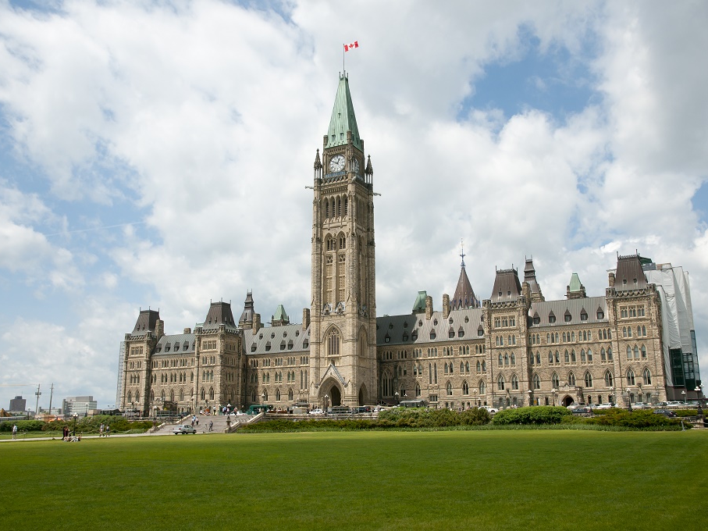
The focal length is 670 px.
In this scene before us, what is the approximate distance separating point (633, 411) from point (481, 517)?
45.2 metres

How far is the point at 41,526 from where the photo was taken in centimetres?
1461

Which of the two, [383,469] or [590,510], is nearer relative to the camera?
[590,510]

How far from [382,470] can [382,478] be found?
7.15 feet

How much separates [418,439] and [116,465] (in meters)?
20.9

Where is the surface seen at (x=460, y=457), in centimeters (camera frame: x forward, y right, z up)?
(2698, 430, -774)

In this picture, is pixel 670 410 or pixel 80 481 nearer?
pixel 80 481

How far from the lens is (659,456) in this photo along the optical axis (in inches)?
1035

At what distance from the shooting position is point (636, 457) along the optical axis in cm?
2601

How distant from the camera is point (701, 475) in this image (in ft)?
66.4

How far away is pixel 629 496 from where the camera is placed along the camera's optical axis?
55.2 ft

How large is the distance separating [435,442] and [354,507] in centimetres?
2297

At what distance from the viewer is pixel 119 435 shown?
2666 inches

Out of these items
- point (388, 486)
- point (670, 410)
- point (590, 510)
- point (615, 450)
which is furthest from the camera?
point (670, 410)

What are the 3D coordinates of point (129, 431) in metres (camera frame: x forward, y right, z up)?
(73.17, -24.22, -17.97)

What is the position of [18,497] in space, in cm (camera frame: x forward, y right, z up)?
(1837, -909, -630)

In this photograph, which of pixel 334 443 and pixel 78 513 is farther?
pixel 334 443

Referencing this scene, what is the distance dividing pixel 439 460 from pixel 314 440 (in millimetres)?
20165

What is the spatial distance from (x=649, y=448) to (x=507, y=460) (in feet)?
29.2

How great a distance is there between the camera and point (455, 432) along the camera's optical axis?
54069 mm

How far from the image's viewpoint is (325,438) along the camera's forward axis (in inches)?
1919

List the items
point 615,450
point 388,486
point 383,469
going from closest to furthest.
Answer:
point 388,486 < point 383,469 < point 615,450

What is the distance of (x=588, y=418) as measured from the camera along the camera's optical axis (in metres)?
57.2
